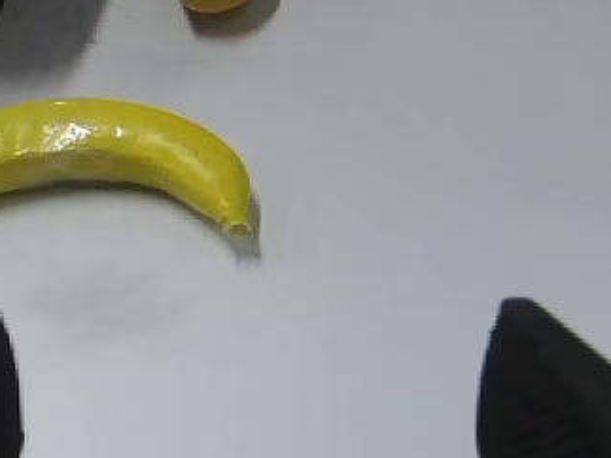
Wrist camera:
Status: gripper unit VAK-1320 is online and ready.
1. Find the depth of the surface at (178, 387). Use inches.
It's roughly 15 in from the lens.
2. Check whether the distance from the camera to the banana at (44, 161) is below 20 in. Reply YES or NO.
YES
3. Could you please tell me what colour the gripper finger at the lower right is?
Black
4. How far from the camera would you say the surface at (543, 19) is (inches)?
20 in.
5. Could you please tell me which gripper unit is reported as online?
VAK-1320
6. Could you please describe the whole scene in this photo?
A glossy yellow banana, possibly an artificial one, lies on a plain pale surface and is cut off by the left edge of the photo. Part of a rounded orange-yellow object shows at the top, with a dark shadowy area in the upper left corner. Dark gripper fingers appear at the lower left and lower right edges.
